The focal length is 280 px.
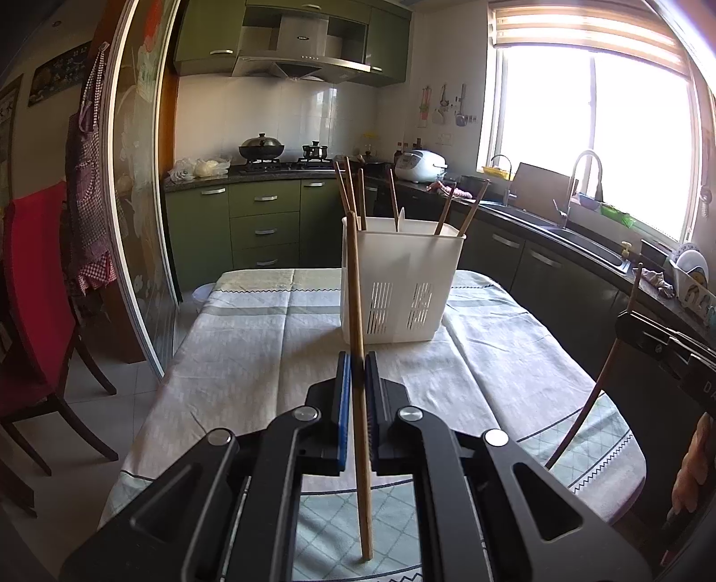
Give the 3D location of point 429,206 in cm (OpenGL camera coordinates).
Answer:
(35.9, 42.4, -126.2)

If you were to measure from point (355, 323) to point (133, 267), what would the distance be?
3.245 ft

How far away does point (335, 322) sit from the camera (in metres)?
0.407

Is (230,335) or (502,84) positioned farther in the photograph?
(502,84)

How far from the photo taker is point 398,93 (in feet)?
6.121

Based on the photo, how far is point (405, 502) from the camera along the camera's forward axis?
181 mm

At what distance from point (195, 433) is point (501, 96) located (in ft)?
6.985

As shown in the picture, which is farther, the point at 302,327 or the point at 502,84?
the point at 502,84

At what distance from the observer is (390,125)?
6.651 ft

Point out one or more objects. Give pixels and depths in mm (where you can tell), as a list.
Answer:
- white holder (399, 287): 325 mm
- pale chopstick (358, 340)
- table (251, 358): 322 mm

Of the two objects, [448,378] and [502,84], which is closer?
[448,378]

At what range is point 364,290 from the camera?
0.321 metres

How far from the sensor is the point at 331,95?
188.9cm

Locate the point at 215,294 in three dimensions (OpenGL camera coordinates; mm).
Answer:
(-248, -2, -441)

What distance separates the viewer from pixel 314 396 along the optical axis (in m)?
0.094

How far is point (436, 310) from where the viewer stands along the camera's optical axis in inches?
13.90

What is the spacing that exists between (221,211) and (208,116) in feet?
2.838

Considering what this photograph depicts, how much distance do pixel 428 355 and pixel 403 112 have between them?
86.91 inches
